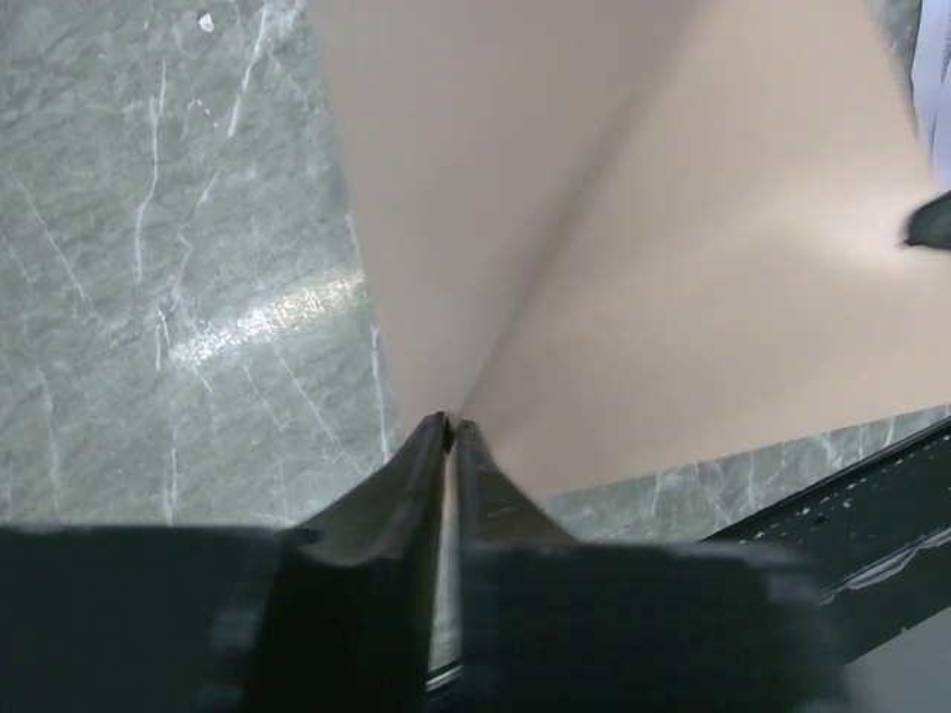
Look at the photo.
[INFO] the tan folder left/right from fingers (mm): right 35
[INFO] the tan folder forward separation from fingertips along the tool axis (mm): 141
